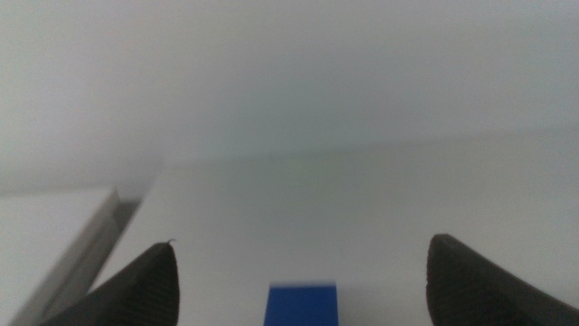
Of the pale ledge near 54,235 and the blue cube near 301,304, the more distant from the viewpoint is the pale ledge.
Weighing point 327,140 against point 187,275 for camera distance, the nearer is point 187,275.
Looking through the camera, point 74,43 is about 56.3 cm away.
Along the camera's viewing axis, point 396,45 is 56.9 cm out.
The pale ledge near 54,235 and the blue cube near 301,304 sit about 36.6 cm from each other.
